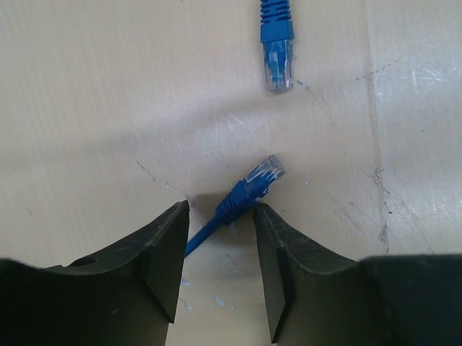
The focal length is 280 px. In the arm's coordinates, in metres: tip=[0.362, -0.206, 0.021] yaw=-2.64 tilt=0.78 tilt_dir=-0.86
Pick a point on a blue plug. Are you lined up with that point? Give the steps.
Blue plug: at (276, 30)
Where the gripper would land if lowered vertically: (221, 207)
Gap right in the picture ≈ 0.029 m
Gap up in the picture ≈ 0.081 m
Picture right, in the arm's axes = (cos(yaw), sin(yaw)) = (cos(-2.64), sin(-2.64)) = (-0.877, -0.481)
Picture up, in the arm's axes = (-sin(yaw), cos(yaw)) = (0.481, -0.877)
Move = gap right · picture right + gap up · picture up = 0.029 · (-0.877, -0.481) + 0.081 · (0.481, -0.877) = (0.014, -0.085) m
Goal = tip + move = (0.362, -0.206) + (0.014, -0.085) = (0.376, -0.291) m
Distance to move = √(0.014² + (-0.085)²) = 0.086 m
Lined up (within 0.02 m)? 0.086 ≥ 0.02, so no
